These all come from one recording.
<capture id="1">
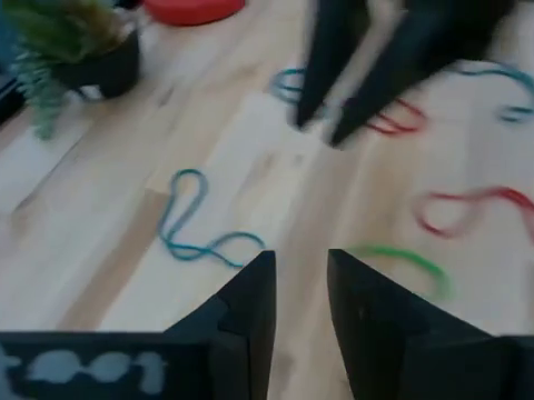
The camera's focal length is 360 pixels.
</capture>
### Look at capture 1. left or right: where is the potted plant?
left

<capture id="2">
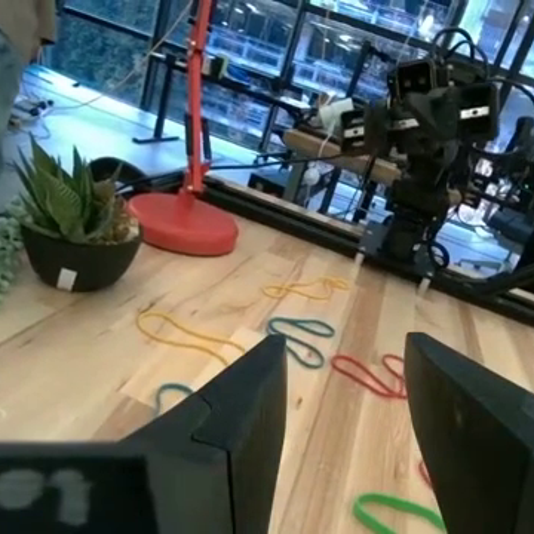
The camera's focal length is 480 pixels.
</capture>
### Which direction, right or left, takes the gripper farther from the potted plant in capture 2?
right

